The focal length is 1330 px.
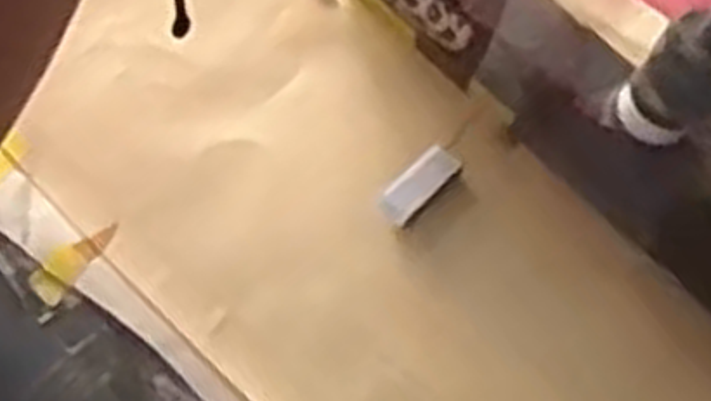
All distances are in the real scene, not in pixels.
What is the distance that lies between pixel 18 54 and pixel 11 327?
140 millimetres

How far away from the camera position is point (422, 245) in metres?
0.447

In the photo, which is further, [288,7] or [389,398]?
[288,7]

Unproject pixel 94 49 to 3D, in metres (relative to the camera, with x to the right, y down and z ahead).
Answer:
(-0.092, -0.053, 0.460)

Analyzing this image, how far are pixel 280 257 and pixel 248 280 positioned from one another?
0.043ft

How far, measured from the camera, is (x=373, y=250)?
0.446 m

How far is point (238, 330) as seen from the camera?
1.430 ft

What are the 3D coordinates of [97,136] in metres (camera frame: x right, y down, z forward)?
(-0.089, -0.022, 0.453)

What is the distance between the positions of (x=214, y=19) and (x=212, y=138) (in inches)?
1.72

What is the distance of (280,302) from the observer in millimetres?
440

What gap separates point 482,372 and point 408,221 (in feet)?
0.179

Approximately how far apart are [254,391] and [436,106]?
0.391 feet

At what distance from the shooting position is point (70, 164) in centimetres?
44.9

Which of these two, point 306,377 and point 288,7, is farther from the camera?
point 288,7

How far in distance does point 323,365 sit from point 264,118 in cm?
8.9

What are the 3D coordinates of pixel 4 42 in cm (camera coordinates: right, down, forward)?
(-8.4, -3.8, 30.9)

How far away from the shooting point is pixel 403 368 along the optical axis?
434 millimetres

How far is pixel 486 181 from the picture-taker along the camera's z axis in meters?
0.458

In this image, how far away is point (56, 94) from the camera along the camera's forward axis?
0.453 metres

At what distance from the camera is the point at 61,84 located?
454 millimetres
